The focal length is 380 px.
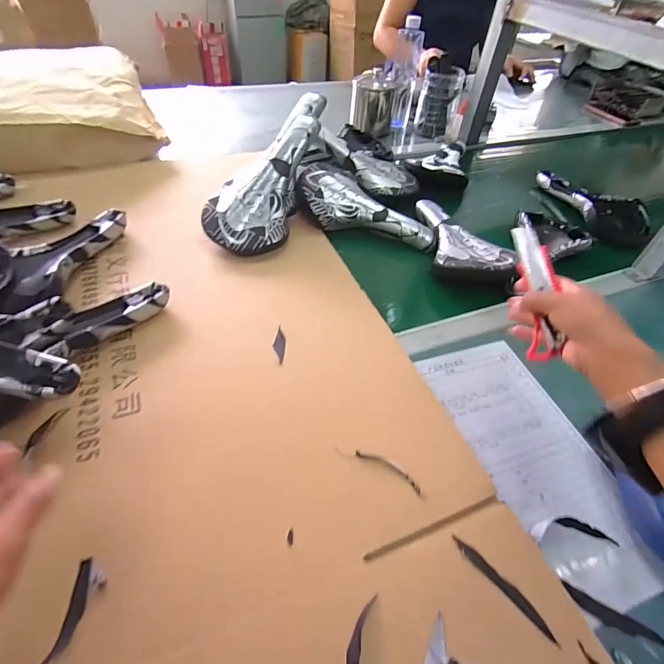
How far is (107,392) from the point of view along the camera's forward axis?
0.421 metres

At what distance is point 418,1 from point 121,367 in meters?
1.671

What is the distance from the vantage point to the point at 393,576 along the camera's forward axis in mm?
324

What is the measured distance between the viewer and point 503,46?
818mm

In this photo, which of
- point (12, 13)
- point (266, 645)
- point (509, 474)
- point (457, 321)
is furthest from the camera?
point (12, 13)

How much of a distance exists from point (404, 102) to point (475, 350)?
791 millimetres

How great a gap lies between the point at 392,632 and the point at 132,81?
1127mm

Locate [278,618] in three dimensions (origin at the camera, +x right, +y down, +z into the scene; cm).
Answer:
(-4.2, 22.5, 30.0)

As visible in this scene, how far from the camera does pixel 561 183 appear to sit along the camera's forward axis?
2.763ft

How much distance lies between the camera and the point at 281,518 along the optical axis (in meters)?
0.348

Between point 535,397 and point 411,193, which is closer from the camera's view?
point 535,397

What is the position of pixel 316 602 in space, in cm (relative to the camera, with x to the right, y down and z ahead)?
(-1.3, 21.9, 30.9)

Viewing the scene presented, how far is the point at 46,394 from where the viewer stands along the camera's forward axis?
339 mm

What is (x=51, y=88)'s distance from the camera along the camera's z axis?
0.704m

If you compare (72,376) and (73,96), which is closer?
(72,376)

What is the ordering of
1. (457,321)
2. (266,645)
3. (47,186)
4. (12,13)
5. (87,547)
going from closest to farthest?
(266,645) → (87,547) → (457,321) → (47,186) → (12,13)

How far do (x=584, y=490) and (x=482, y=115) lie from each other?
34.38 inches

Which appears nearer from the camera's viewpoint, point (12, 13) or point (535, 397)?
point (535, 397)

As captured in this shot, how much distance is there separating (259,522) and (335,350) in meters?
0.211

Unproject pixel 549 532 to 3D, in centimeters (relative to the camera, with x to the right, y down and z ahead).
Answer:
(20.7, 19.1, 36.4)

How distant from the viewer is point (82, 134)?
27.45 inches

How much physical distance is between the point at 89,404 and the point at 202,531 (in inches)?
7.46

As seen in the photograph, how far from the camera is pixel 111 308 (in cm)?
46.7
